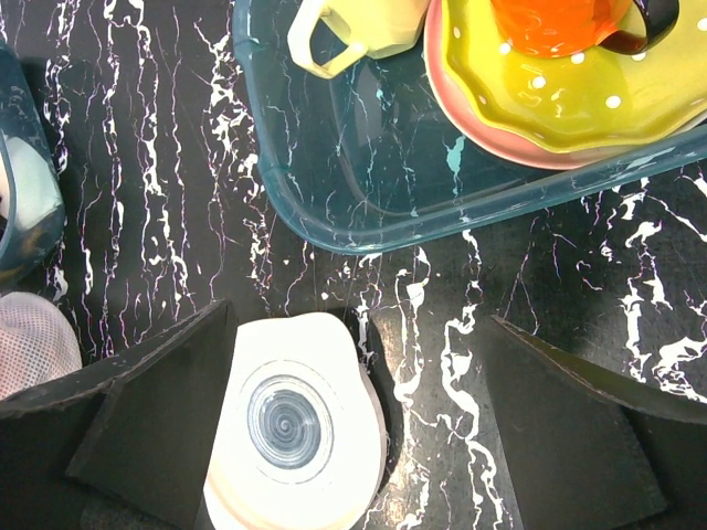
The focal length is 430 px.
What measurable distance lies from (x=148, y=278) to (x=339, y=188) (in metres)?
0.237

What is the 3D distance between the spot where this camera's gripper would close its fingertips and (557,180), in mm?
143

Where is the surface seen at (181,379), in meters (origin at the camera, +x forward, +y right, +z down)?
(0.103, -0.042, 0.026)

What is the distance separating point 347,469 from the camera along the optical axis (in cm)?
34.3

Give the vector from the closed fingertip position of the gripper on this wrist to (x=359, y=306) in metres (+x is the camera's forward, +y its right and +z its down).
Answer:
(0.206, 0.003, 0.011)

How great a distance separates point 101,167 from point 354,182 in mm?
323

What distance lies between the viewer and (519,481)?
10.3 cm

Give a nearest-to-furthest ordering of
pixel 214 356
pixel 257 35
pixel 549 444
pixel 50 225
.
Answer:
pixel 549 444, pixel 214 356, pixel 257 35, pixel 50 225

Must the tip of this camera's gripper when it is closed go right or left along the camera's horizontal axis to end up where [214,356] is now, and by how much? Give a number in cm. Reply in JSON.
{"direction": "left", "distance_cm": 4.0}

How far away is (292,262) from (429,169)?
142mm

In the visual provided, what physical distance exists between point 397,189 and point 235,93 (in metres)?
0.196

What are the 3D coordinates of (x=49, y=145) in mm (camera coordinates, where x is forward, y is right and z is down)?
(533, -385, -155)

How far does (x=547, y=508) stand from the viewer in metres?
0.089

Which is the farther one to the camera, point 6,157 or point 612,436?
point 6,157

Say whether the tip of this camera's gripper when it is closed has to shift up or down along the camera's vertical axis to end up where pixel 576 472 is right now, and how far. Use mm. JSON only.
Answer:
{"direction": "down", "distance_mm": 19}

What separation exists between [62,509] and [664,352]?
31.4 centimetres

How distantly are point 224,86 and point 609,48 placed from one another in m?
0.330

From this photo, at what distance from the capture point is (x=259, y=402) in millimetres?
381

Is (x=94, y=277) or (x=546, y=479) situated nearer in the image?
(x=546, y=479)

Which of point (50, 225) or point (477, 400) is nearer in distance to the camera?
point (477, 400)

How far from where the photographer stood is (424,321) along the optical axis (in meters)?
0.333

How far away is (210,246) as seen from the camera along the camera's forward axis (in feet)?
1.385

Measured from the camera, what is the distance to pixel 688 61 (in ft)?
0.810

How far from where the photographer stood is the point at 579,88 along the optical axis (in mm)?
273

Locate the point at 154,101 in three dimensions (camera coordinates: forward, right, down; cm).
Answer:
(46.1, -21.9, -18.1)

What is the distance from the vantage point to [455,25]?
0.296 metres

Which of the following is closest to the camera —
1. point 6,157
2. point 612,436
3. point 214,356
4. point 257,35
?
point 612,436
